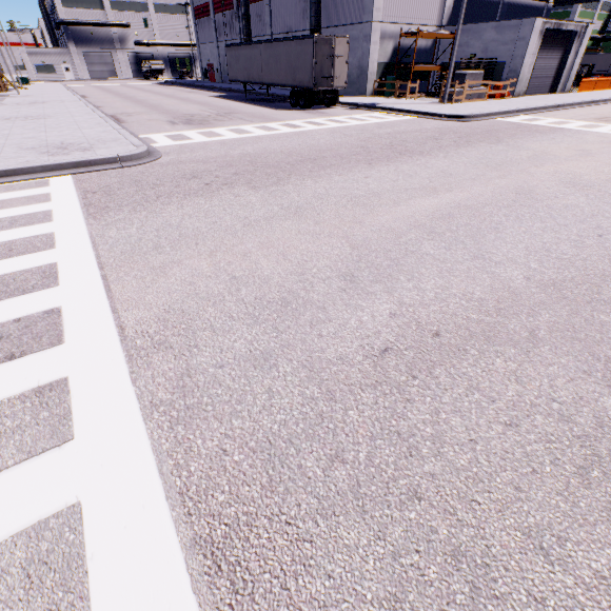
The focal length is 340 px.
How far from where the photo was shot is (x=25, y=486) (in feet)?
8.29

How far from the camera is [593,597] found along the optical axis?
200 centimetres

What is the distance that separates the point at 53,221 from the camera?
663 centimetres

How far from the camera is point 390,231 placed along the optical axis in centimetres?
617

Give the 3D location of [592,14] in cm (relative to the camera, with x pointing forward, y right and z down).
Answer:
(6563, 5764, -5854)

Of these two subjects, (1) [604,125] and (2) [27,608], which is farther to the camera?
(1) [604,125]

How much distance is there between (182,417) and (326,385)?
52.0 inches

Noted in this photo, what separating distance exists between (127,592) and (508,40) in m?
35.5

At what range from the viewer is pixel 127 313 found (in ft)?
13.8

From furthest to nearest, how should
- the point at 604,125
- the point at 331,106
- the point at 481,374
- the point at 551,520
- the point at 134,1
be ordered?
the point at 134,1
the point at 331,106
the point at 604,125
the point at 481,374
the point at 551,520

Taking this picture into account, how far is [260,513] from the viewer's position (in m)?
2.37

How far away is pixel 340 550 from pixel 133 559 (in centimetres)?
130

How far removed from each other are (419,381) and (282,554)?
1873mm

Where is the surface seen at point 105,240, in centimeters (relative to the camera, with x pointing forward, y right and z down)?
(591, -351, -115)

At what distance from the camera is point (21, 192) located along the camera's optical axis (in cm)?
816

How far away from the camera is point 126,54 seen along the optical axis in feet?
221

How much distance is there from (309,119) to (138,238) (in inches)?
621

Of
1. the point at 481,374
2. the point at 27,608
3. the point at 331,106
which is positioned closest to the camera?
the point at 27,608

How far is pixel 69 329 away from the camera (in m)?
3.97

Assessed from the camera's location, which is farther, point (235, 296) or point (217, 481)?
point (235, 296)

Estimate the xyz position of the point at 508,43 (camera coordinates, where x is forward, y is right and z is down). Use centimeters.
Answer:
(2485, 1536, -1985)

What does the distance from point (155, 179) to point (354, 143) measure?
25.0ft

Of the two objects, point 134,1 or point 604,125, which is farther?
point 134,1
